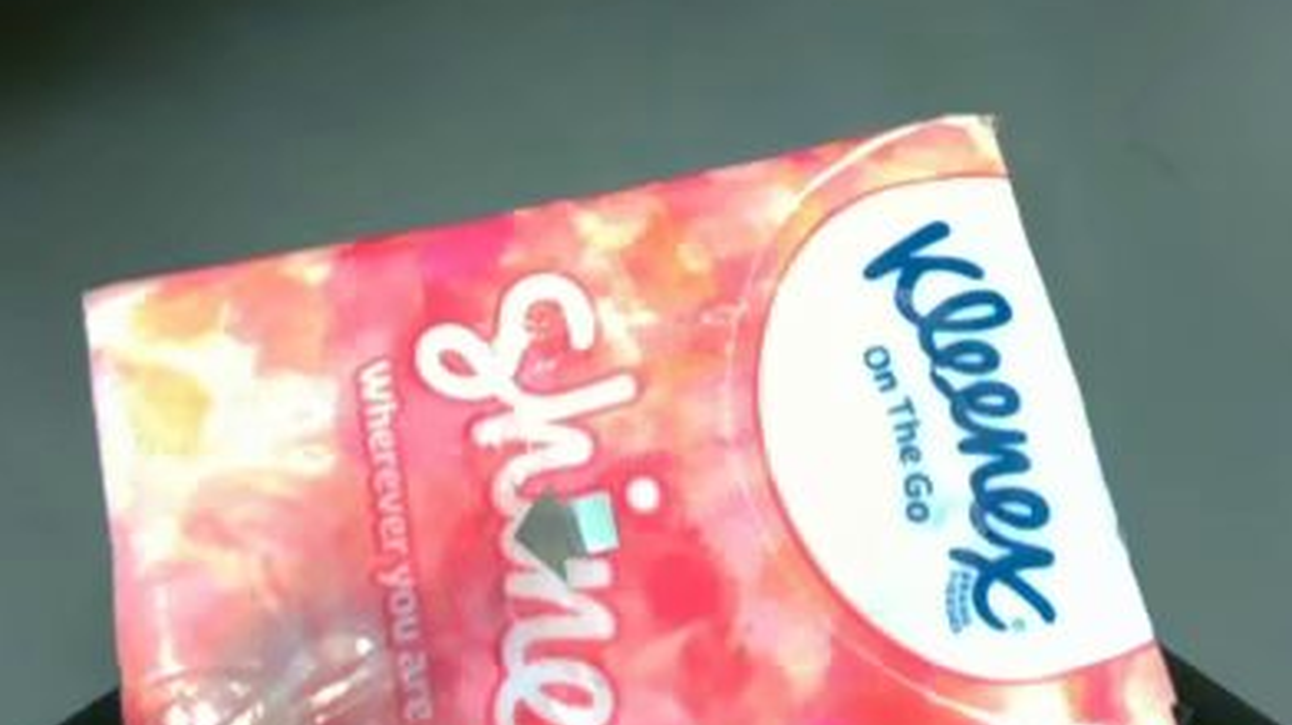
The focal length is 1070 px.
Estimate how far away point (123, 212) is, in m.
0.10
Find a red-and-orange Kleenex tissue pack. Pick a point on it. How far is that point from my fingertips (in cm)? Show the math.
Where the fingertips would meet: pixel (664, 690), depth ≈ 9.5 cm
Red-and-orange Kleenex tissue pack: pixel (631, 601), depth ≈ 7.4 cm
Ahead = object depth − fingertip depth = 7.4 − 9.5 = -2.1 cm
Right of the fingertips ≈ -0.2 cm
Down from the fingertips ≈ -1.4 cm
Straight-line distance = √(ahead² + right² + down²) = √((-2.1)² + (-0.2)² + (-1.4)²) = 2.5 cm
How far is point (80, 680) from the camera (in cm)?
10.2
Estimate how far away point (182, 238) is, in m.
0.11
